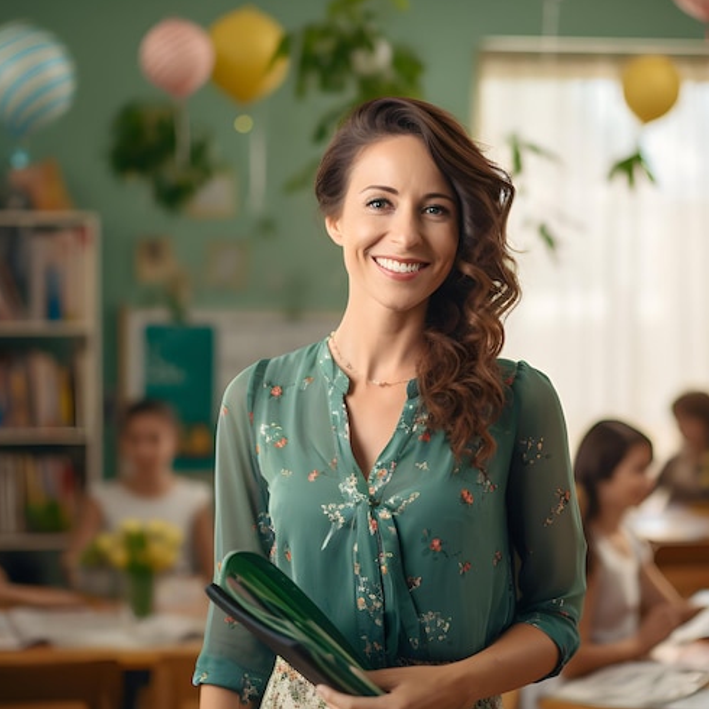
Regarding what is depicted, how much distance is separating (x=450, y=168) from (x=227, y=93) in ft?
13.2

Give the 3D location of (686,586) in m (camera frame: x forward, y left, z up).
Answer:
(4.54, -1.11, -0.78)

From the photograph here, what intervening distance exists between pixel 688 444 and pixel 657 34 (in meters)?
2.07

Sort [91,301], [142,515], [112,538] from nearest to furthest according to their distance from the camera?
[112,538] < [142,515] < [91,301]

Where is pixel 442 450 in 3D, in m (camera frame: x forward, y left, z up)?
(1.39, -0.09, -0.10)

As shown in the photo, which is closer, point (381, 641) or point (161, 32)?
point (381, 641)

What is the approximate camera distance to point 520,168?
3.27 m

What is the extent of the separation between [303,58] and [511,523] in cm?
343

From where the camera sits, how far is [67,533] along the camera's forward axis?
18.7 feet

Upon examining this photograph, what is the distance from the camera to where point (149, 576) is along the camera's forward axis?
363 centimetres

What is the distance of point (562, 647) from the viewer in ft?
4.60

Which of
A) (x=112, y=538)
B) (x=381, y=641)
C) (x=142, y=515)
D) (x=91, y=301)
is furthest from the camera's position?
(x=91, y=301)

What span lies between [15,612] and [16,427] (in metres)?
2.05

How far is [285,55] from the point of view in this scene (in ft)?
14.6

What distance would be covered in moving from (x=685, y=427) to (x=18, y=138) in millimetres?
3034

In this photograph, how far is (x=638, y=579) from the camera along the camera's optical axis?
3555 mm

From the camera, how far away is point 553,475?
1410 mm

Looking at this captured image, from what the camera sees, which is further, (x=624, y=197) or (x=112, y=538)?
(x=624, y=197)

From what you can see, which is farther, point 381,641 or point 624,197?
point 624,197

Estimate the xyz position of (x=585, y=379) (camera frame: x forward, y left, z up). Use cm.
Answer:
(651, -111, -12)

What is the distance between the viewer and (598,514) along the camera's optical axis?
11.4ft

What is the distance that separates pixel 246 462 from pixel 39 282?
4506mm

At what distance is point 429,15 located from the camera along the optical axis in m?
6.44
